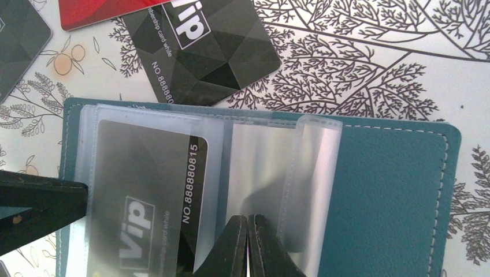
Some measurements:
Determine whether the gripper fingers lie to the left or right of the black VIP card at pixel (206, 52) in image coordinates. Right
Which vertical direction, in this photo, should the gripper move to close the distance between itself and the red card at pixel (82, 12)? Up
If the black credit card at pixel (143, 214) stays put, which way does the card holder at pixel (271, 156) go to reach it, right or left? Left
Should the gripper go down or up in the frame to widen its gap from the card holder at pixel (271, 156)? Down
